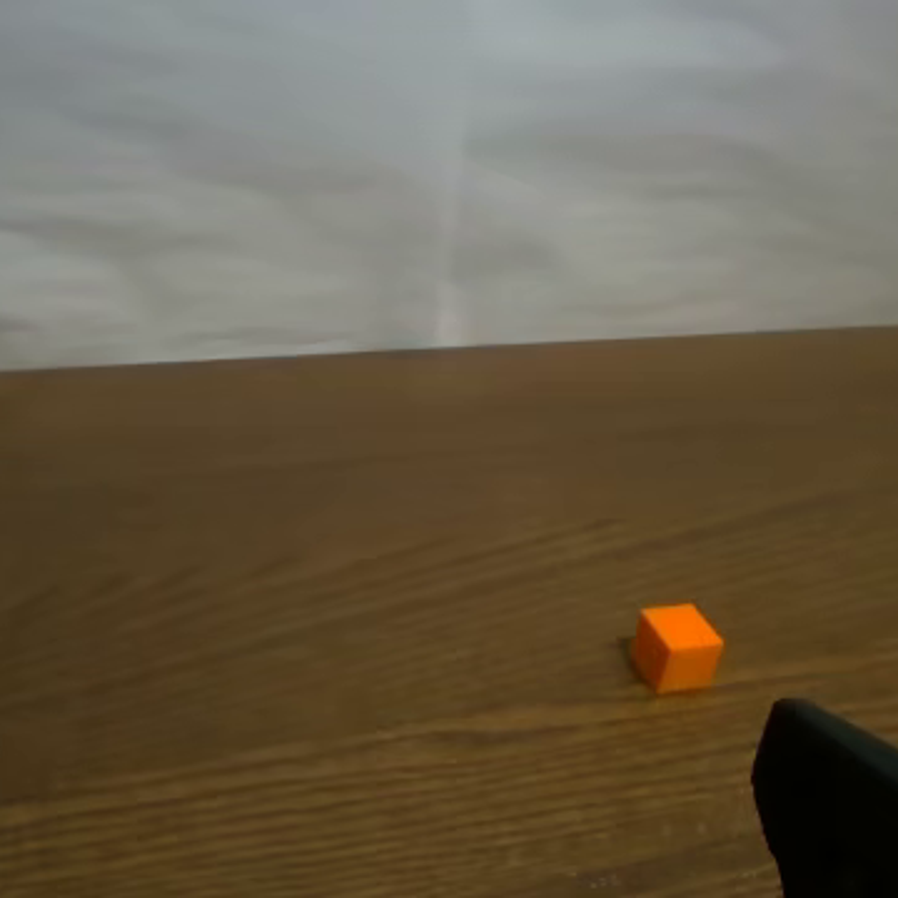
how far left-right is the orange cube relative to the hand
In millimetres, please. About 121 mm right, I think.
Measured only along the gripper's pointing direction, how far away from the fingertips is the orange cube, in millimetres? Still 204 mm.
